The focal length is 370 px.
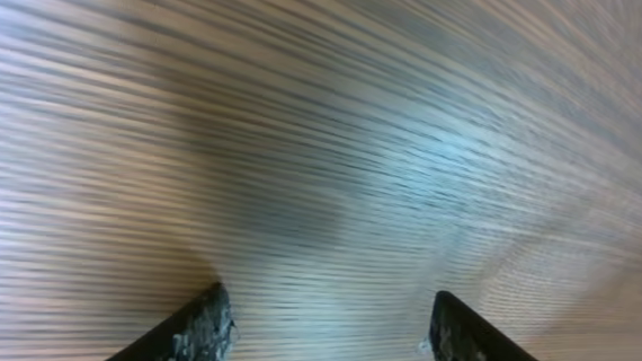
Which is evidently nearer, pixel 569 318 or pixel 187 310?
pixel 187 310

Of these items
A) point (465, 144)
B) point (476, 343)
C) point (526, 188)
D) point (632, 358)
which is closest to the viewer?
point (476, 343)

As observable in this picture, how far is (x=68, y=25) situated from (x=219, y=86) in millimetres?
26

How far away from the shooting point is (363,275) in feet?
0.383

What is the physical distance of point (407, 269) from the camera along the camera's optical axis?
124 mm

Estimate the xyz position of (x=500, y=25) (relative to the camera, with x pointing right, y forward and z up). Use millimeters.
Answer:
(49, 98, 43)

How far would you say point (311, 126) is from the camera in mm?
88

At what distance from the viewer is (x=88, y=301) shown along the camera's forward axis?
0.277 ft

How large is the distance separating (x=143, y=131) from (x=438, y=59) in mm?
73

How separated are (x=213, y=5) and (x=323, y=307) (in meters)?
0.089

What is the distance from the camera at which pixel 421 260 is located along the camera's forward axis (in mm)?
125

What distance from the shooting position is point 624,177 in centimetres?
15.9

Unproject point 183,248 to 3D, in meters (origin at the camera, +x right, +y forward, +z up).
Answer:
(-0.033, 0.088, -0.016)

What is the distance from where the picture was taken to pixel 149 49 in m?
0.069

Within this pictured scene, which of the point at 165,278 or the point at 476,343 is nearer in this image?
the point at 476,343

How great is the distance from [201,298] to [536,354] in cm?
20.3

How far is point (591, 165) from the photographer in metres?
0.144

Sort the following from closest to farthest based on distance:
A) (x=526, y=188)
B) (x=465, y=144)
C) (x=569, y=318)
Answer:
1. (x=465, y=144)
2. (x=526, y=188)
3. (x=569, y=318)

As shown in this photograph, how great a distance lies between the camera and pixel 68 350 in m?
0.087

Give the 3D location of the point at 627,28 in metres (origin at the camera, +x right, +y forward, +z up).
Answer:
(0.105, 0.119, 0.052)

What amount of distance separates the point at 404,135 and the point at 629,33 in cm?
9.4

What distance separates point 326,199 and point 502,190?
0.069 metres
